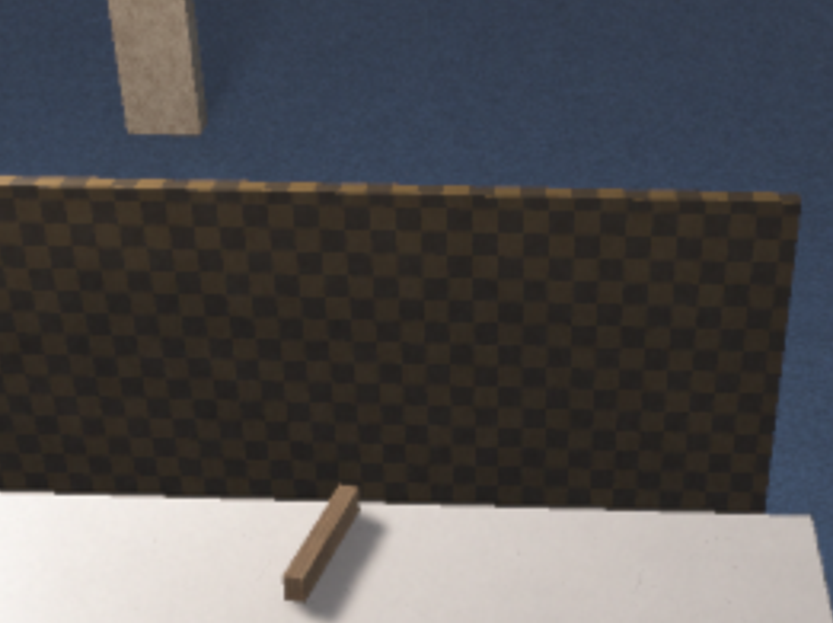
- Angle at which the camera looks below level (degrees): 28
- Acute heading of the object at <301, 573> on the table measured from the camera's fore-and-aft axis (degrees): 19
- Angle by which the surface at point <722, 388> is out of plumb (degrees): 0
